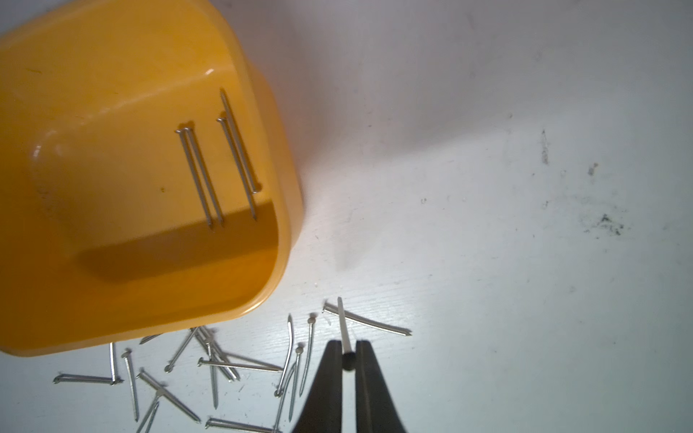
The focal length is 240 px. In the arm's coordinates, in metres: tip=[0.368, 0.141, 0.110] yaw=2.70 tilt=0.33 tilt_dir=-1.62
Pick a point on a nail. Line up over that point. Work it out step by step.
Nail: at (126, 354)
Going straight down, the gripper lands at: (365, 262)
Error right in the picture ≈ -0.224 m
Error up in the picture ≈ -0.094 m
Picture right, in the arm's axes = (cos(yaw), sin(yaw)) = (cos(2.70), sin(2.70)) = (-0.904, 0.427)
Picture up, in the arm's axes = (-sin(yaw), cos(yaw)) = (-0.427, -0.904)
Move = error right × picture right + error up × picture up = -0.224 × (-0.904, 0.427) + (-0.094) × (-0.427, -0.904) = (0.243, -0.011) m
Goal = tip + move = (0.368, 0.141) + (0.243, -0.011) = (0.611, 0.130) m
Length of the move = √(0.243² + (-0.011)²) = 0.243 m
Lined up before moving (within 0.02 m)? 0.243 ≥ 0.02, so no
